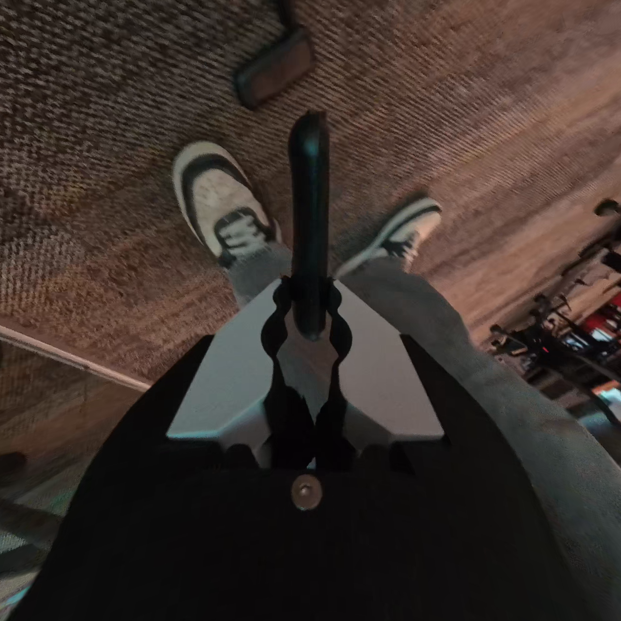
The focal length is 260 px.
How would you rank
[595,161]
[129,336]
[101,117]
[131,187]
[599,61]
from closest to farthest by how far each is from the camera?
[101,117] < [131,187] < [129,336] < [599,61] < [595,161]

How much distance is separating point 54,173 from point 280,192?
0.280m

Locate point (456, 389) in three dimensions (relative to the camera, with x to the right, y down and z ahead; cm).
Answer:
(4.2, 2.3, 7.5)

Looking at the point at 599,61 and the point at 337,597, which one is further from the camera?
the point at 599,61

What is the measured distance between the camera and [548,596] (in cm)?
4.0

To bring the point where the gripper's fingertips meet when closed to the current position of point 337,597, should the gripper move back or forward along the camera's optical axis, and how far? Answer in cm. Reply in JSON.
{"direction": "back", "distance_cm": 11.4}

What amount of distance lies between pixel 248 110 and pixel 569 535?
0.532m

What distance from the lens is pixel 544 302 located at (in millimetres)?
1890

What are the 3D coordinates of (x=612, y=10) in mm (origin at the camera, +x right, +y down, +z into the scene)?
(566, -563, 488)

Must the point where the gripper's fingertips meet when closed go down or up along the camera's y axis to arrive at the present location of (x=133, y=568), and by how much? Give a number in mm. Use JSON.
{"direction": "down", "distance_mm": 55}

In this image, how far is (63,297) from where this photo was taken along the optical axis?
0.390 m

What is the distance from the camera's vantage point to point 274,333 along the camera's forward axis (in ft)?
0.327

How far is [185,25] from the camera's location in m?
0.264

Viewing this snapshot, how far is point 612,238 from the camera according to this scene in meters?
1.636

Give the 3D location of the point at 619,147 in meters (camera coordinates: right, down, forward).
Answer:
(1.045, -0.552, 0.881)

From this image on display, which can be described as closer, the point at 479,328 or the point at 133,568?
the point at 133,568

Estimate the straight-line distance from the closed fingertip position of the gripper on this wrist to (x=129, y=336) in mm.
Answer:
486

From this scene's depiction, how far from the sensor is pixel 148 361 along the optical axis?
56.0cm

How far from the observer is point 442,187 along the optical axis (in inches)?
23.99

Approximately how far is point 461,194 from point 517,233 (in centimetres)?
51.1

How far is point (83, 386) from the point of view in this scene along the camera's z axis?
523 millimetres

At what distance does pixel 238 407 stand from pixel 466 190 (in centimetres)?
79.3

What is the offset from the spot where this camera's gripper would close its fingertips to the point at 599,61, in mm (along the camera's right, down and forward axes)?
(625, -524, 410)

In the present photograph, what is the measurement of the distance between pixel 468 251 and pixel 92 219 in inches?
39.72

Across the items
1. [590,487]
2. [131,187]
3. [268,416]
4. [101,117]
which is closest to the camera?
[268,416]

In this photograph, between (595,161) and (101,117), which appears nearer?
(101,117)

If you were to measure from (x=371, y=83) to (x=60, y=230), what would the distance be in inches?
18.49
